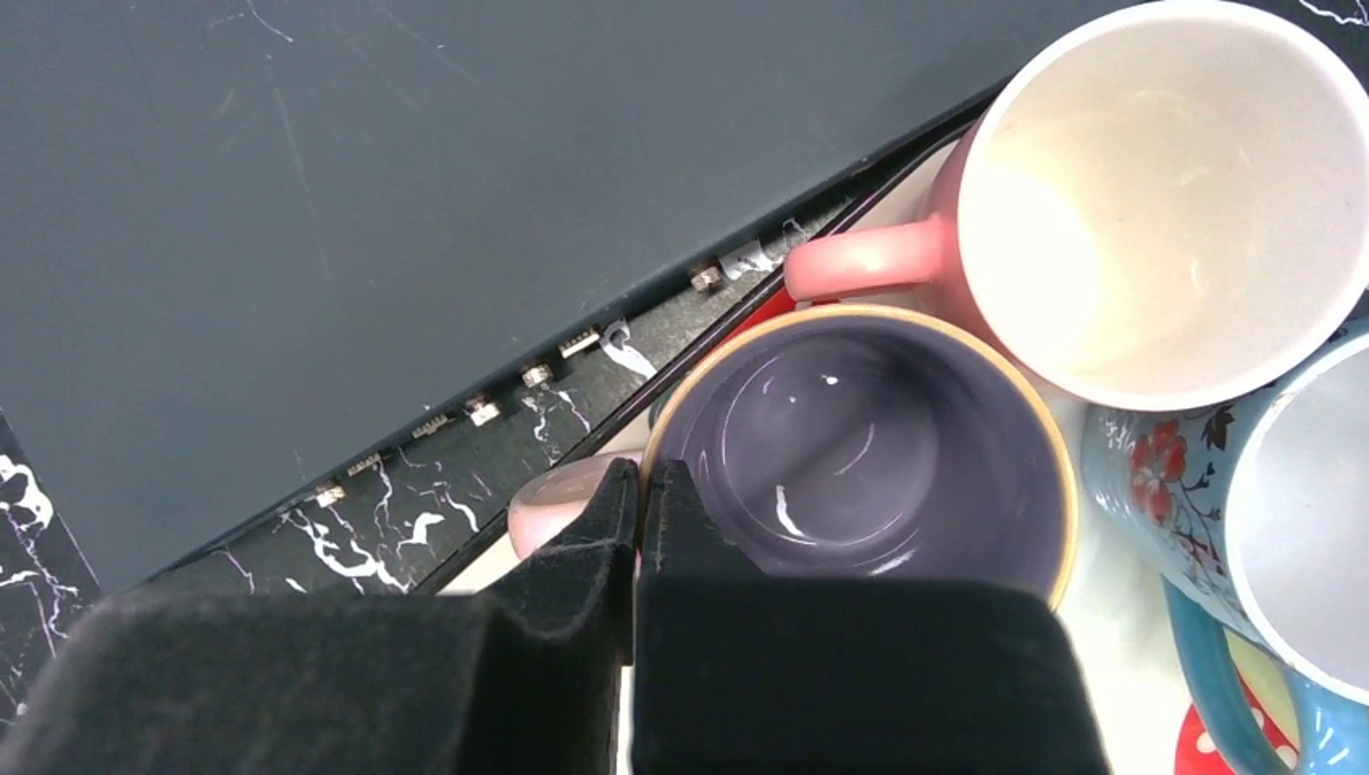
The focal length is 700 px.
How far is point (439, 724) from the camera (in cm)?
3.4
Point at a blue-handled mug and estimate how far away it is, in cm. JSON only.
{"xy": [1229, 483], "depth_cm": 14.2}
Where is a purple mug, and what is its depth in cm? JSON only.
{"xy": [862, 435], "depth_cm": 18.9}
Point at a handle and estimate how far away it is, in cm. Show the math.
Pixel: (882, 259)
Edge pixels: (864, 231), (877, 292)
Span in pixels = √((877 − 864)² + (292 − 231)²) = 62 px
Actual span ≈ 1.5 cm
Distance = focal length × actual span ÷ span in pixels = 700 × 1.5 ÷ 62 = 16.9 cm
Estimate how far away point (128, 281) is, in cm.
23.5
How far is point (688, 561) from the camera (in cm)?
8.9
